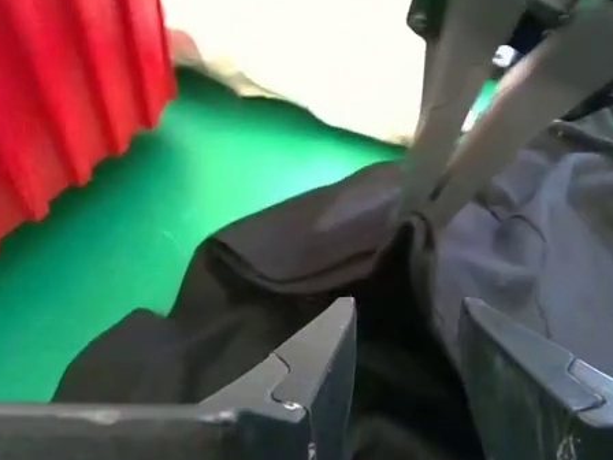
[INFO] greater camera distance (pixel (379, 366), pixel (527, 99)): pixel (379, 366)
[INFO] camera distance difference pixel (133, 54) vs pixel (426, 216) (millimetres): 138
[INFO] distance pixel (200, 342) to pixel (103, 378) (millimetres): 45
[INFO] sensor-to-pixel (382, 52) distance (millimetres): 364
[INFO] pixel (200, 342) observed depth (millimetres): 228
